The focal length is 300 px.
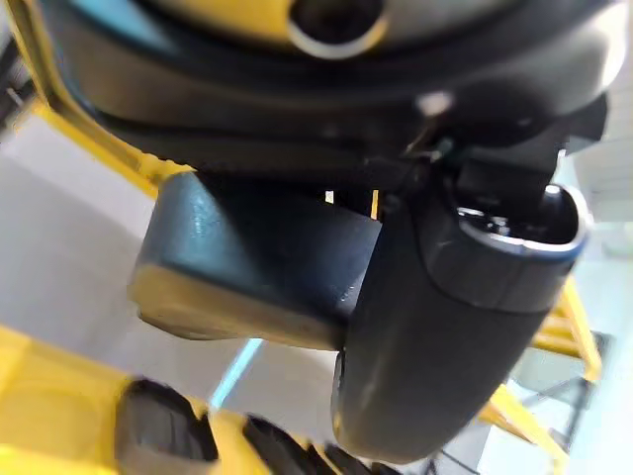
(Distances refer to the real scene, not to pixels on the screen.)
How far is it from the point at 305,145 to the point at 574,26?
0.045 m

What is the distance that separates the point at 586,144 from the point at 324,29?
0.054 meters

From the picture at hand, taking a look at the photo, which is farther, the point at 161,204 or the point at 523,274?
the point at 161,204

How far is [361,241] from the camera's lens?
9.9cm

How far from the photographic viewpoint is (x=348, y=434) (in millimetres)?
88

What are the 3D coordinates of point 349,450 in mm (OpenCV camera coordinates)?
(6, 62, 93)

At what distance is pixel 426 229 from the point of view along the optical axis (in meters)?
0.060

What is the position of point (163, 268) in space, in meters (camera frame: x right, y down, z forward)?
(-0.044, 0.005, 0.080)

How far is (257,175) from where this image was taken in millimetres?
75

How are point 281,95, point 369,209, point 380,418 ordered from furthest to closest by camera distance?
point 369,209 > point 380,418 > point 281,95

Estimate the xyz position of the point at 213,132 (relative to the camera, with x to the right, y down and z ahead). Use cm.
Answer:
(-2.3, -2.3, 5.9)

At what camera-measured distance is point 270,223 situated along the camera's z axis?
93 mm

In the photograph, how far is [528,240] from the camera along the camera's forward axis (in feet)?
0.186

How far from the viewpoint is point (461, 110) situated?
5.2 cm

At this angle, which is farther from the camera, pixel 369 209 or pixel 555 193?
pixel 369 209

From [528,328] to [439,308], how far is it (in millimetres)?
18

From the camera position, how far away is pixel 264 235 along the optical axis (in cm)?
9.1

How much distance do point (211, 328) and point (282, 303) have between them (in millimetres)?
27

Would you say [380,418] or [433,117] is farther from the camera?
[380,418]

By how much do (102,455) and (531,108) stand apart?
516mm

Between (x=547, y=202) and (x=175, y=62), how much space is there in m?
0.072

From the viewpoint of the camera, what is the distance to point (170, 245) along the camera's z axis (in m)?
0.082

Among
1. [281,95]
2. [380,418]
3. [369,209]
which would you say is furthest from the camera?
[369,209]
